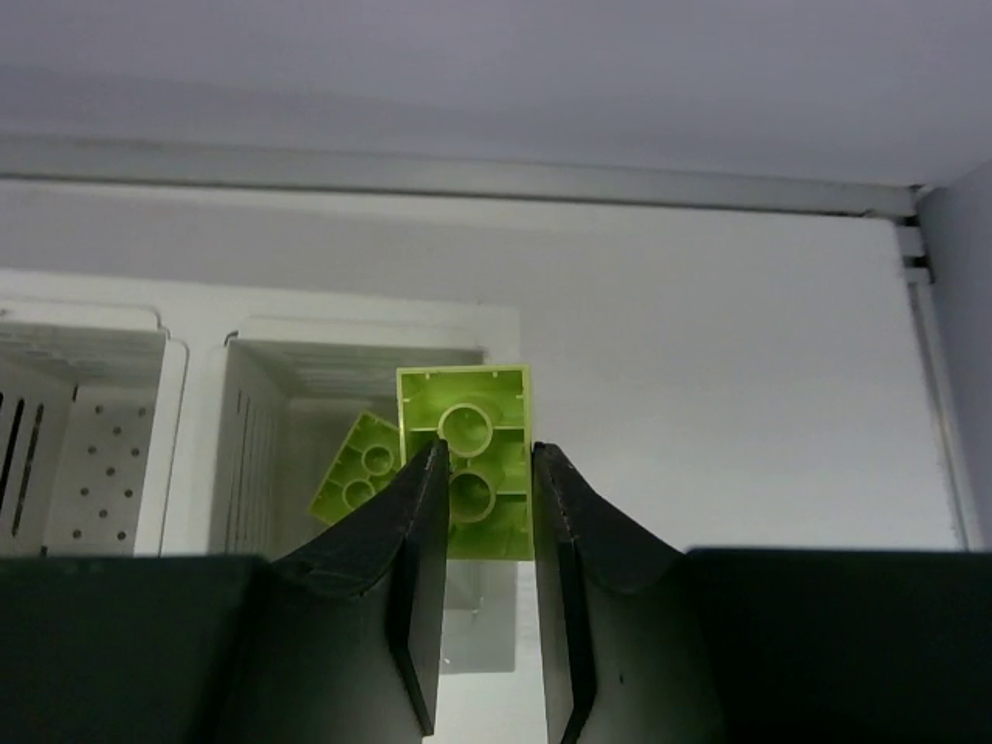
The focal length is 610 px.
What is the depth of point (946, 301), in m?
0.398
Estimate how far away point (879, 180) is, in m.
0.397
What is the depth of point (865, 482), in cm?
34.1
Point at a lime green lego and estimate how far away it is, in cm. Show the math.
Pixel: (473, 406)
Edge pixels: (463, 366), (466, 558)
Size in the image = √((466 - 463)² + (558 - 366)²) = 192 px
Real size ≈ 4.6 cm
Depth = focal length × real size / size in the image = 610 × 4.6 / 192 = 14.6 cm
